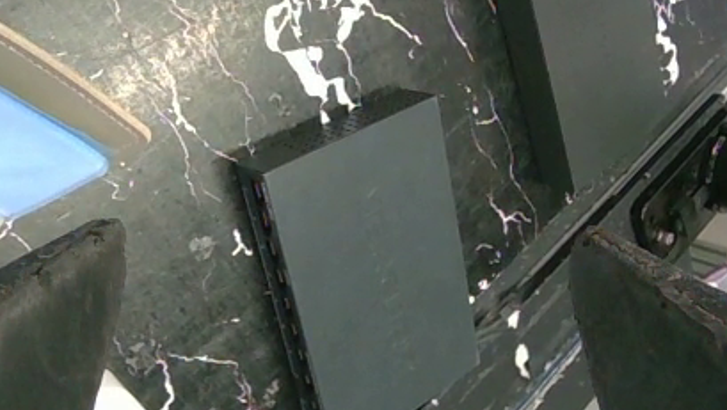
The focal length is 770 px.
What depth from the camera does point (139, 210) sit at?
1.025 feet

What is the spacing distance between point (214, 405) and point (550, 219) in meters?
0.240

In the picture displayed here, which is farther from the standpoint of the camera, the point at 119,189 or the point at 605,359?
the point at 119,189

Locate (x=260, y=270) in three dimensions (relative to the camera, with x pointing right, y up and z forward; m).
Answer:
(-0.047, -0.030, 0.357)

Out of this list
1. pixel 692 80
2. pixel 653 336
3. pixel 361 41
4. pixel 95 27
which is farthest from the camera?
pixel 692 80

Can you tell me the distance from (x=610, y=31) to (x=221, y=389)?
29.0cm

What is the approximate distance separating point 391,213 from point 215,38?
0.116 meters

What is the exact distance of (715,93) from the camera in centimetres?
57.6

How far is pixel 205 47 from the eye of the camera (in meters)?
0.312

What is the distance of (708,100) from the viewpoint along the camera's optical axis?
22.49 inches

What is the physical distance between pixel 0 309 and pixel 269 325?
271 mm

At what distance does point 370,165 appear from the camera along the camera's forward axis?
350 millimetres

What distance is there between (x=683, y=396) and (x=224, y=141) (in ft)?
0.834

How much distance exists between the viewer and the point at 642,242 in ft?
1.816

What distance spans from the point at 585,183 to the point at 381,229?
0.154 meters

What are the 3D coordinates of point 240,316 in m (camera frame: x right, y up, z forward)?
(-0.056, -0.051, 0.356)

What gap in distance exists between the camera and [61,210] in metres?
0.293

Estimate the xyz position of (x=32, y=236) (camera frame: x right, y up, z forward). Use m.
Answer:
(-0.125, -0.012, 0.289)

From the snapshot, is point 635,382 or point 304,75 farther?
point 304,75

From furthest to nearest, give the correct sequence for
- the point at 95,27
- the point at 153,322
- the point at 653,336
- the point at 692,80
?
the point at 692,80, the point at 153,322, the point at 95,27, the point at 653,336

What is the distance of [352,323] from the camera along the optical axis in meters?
0.366

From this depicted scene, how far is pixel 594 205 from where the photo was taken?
20.25 inches

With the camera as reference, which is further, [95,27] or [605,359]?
[95,27]
